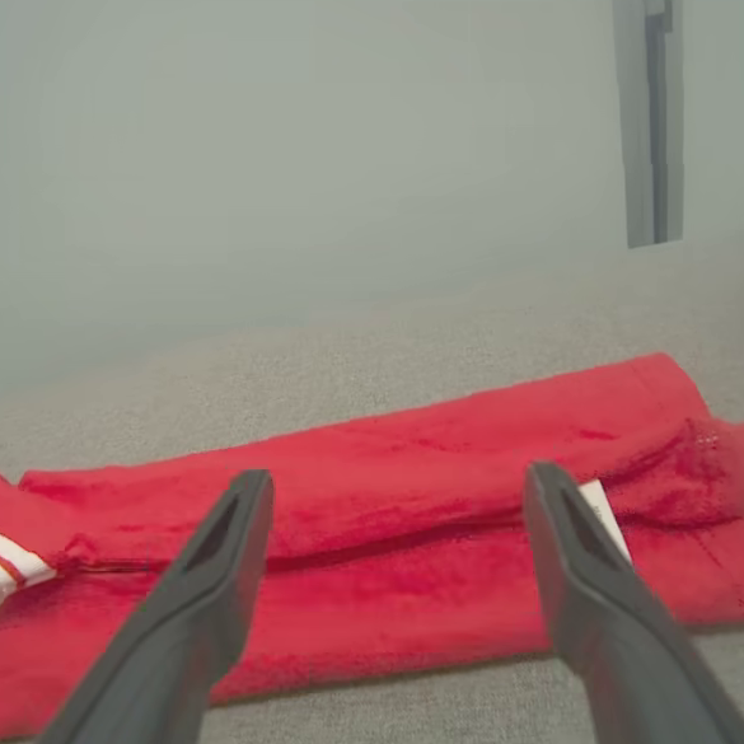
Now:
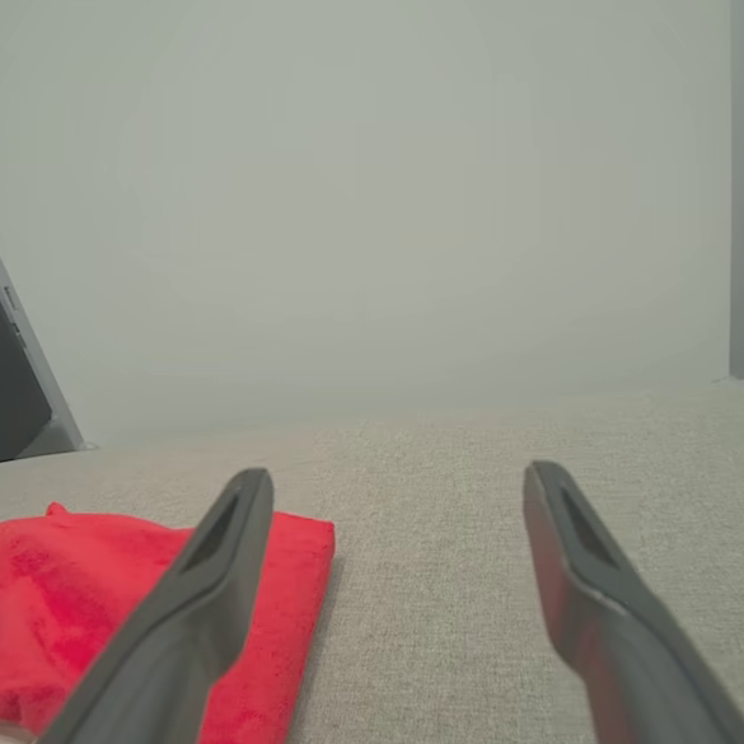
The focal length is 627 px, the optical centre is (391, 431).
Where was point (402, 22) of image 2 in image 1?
out of view
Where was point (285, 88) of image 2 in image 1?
out of view
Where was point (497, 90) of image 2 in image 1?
out of view
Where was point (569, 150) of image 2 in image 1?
[446, 23]
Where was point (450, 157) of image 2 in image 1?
[321, 39]
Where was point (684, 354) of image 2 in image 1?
[584, 236]
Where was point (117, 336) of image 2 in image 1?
out of view
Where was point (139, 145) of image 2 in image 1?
out of view
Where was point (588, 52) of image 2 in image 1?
out of view
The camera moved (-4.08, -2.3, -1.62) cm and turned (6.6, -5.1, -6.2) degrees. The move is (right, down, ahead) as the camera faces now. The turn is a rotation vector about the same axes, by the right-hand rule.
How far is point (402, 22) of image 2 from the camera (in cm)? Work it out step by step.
Same point in image 1: out of view, so can't triangulate
Depth ≈ 66.7 cm
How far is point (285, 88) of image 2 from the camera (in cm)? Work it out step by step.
Same point in image 1: out of view, so can't triangulate
Depth ≈ 71.9 cm
